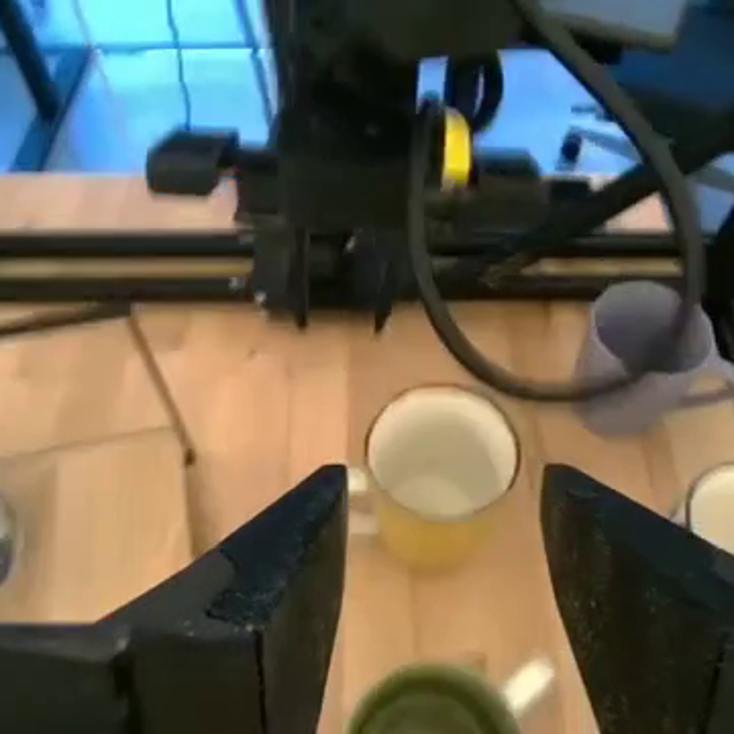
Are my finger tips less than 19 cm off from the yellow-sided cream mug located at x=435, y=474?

No.

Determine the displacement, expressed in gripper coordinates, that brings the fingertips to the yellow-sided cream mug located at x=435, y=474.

Right by 2.6 cm, then down by 16.5 cm, then forward by 30.8 cm.

